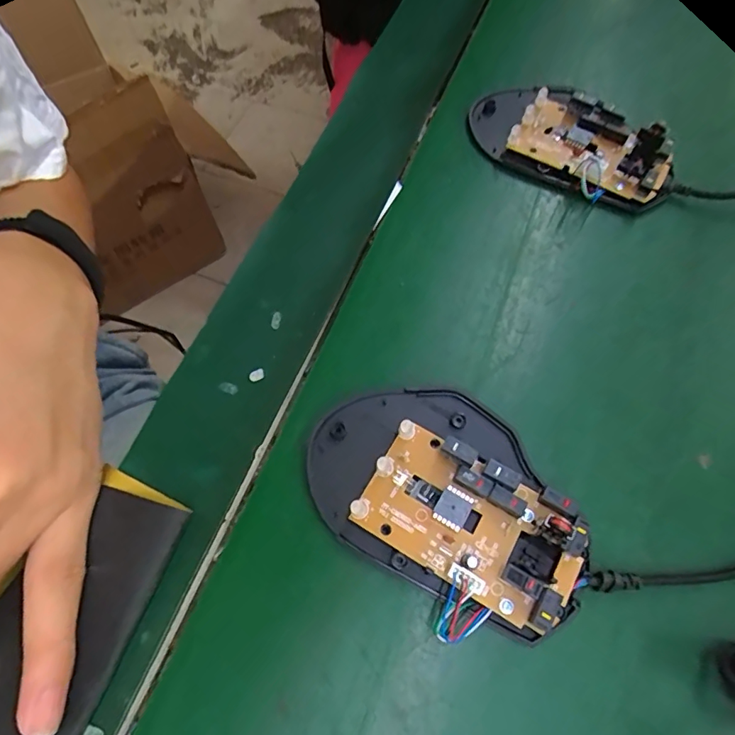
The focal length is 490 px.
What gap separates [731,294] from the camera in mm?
230

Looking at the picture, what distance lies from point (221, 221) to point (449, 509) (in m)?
1.249

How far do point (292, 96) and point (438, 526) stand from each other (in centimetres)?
164.8

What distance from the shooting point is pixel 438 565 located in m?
0.171

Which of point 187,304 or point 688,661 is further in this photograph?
point 187,304

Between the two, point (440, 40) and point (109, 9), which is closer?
point (440, 40)

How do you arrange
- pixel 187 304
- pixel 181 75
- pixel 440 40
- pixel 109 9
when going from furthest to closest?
pixel 109 9 → pixel 181 75 → pixel 187 304 → pixel 440 40

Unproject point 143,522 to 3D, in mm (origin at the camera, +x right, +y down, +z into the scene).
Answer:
(-84, 58, 181)

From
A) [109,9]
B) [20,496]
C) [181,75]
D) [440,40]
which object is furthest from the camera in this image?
[109,9]

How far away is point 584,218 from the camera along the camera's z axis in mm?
254

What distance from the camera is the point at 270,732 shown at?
0.159 meters

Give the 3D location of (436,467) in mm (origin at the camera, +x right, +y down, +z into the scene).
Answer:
(27, 38, 186)

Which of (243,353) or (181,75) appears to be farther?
(181,75)

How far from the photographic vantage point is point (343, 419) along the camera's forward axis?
0.200 metres

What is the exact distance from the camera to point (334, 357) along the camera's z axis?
221 millimetres

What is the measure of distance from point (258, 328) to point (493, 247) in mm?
123

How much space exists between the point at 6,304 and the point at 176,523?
0.105 metres

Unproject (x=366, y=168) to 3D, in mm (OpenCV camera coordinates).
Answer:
(-1, -110, 269)

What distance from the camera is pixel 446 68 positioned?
30.4 cm

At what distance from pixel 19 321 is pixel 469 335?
0.180 m

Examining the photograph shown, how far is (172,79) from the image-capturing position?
154.7cm

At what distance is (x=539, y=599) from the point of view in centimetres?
16.1
